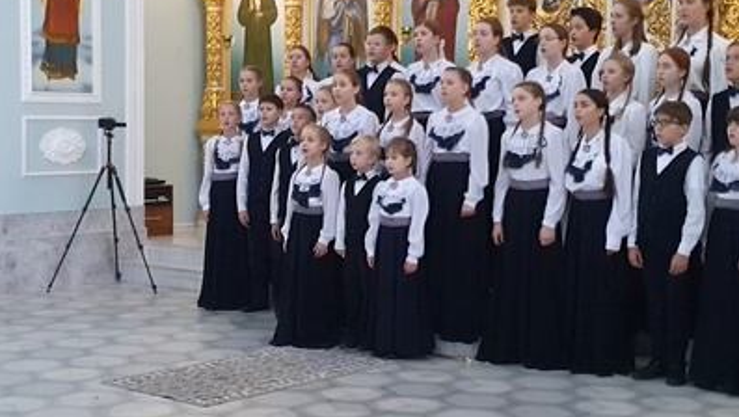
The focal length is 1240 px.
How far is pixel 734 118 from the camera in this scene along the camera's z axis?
22.1ft

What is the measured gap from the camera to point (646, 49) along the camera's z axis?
7.89 m

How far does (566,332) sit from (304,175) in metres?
1.98

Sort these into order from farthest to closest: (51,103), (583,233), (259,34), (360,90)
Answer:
1. (259,34)
2. (51,103)
3. (360,90)
4. (583,233)

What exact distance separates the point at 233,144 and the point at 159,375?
279 centimetres

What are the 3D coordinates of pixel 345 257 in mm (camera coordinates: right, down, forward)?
(-160, 324, 8170)

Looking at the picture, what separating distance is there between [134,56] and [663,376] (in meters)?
6.20

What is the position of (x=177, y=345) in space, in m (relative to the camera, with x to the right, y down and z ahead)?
(-1.27, 0.91, 8.19)

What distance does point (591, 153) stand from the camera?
7.33 metres

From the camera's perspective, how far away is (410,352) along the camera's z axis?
25.7ft

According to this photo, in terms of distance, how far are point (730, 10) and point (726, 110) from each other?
2583 mm

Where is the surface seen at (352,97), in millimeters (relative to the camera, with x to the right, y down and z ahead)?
(-112, -740, 8295)

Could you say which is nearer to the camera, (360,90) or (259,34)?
(360,90)

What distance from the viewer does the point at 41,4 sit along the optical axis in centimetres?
1085

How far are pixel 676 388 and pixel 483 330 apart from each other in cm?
134

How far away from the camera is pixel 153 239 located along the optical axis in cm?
1223

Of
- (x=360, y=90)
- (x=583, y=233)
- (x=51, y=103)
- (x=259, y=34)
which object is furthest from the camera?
(x=259, y=34)

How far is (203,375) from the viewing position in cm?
720

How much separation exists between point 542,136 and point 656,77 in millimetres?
914

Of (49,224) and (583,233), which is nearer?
(583,233)

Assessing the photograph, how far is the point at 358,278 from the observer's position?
811 cm

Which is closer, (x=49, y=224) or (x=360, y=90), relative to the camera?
(x=360, y=90)

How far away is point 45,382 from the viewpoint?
22.9 feet
